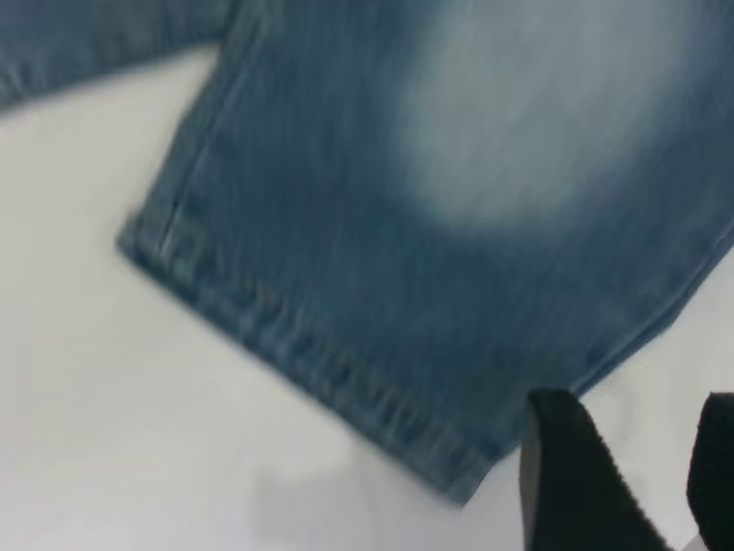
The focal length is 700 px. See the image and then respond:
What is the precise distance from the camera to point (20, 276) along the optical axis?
30.3 cm

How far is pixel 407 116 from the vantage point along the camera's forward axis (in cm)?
29.9

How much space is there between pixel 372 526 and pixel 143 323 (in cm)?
12.9

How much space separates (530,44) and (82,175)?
0.201m

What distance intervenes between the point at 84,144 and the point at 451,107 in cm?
16.0

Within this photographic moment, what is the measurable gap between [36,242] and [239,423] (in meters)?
0.117

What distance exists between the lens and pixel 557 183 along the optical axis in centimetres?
29.7

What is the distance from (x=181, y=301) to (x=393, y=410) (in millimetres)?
101

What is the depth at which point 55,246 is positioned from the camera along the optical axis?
0.304 metres

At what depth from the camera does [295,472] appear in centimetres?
29.6

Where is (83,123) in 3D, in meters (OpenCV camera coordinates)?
(-0.127, -0.070, 0.310)

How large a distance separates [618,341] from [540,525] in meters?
0.232

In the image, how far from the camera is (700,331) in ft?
0.995

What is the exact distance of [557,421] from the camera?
0.111m

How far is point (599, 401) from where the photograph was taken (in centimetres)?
30.1

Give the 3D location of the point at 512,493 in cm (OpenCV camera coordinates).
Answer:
(5.7, 8.7, 29.5)

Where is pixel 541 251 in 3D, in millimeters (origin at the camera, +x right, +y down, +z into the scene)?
(71, -13, 298)

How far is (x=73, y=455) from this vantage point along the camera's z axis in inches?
11.65
